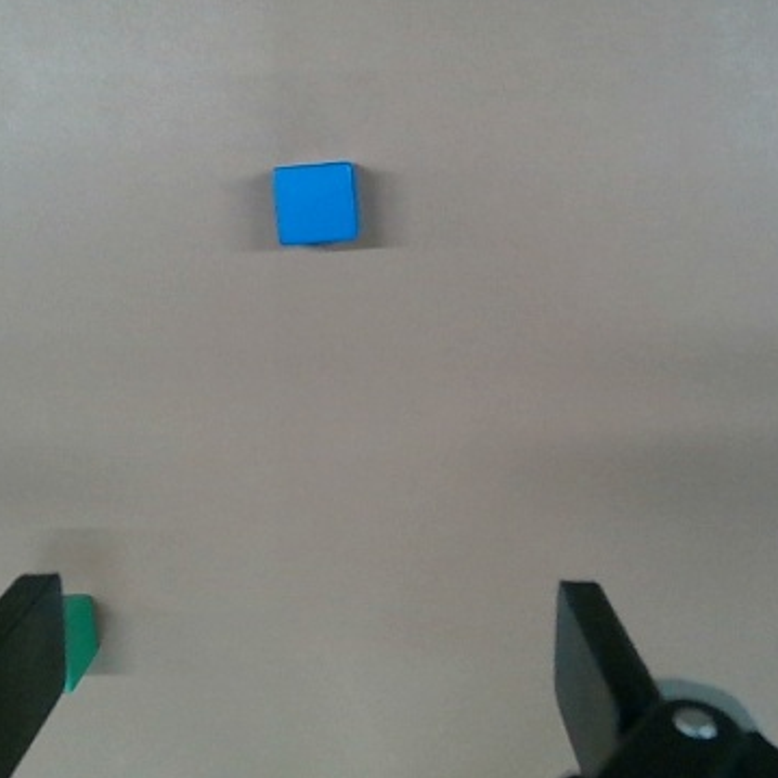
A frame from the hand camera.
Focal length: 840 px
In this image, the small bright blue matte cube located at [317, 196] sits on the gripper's left.
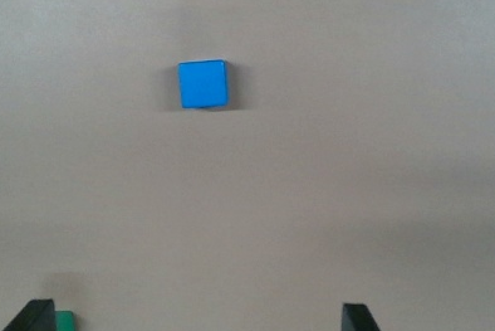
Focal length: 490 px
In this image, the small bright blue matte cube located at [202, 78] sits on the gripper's left.
